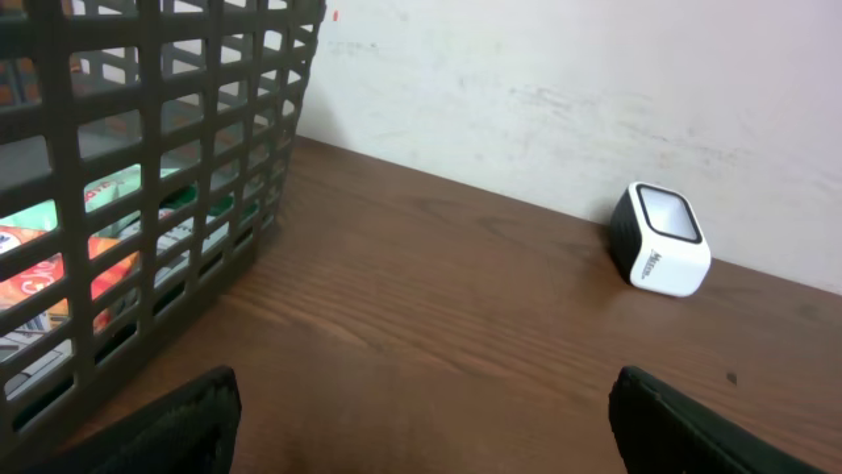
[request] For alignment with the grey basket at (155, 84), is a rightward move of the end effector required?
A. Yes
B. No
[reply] B
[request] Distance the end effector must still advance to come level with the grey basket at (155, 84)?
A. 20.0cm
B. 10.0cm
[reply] B
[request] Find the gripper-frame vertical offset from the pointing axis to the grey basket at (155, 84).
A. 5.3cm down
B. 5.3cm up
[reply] B
